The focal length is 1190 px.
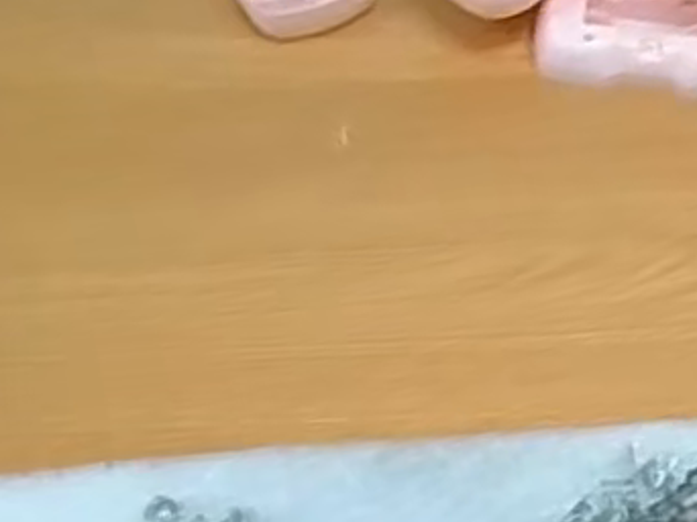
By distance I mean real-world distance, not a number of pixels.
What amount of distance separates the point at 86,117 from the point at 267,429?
0.563 ft

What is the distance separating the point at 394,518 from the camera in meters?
0.332

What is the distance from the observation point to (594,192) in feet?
1.386

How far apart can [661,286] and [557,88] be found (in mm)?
99

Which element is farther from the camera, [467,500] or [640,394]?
[640,394]

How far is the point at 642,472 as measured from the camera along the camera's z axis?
1.090 ft

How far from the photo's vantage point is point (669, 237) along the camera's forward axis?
40.8 cm

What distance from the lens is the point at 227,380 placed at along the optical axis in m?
0.375

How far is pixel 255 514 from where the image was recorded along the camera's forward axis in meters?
0.333

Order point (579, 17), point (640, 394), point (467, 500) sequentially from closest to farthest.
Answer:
point (467, 500)
point (640, 394)
point (579, 17)

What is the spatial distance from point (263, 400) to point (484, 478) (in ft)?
0.244

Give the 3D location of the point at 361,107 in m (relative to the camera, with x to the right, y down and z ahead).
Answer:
(0.006, -0.058, 0.461)

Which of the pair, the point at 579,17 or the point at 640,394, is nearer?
the point at 640,394

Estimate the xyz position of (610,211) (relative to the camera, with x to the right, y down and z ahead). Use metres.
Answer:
(0.093, -0.018, 0.417)

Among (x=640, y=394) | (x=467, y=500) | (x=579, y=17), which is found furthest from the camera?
(x=579, y=17)

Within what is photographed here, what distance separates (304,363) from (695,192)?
0.511 ft

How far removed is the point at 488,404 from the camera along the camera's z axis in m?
0.368

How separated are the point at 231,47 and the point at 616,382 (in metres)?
0.216

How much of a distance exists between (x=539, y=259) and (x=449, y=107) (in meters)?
0.080

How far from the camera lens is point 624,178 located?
42.6 cm

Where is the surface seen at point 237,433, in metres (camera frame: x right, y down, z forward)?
(-0.033, 0.052, 0.360)

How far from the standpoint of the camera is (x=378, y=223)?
0.419 meters
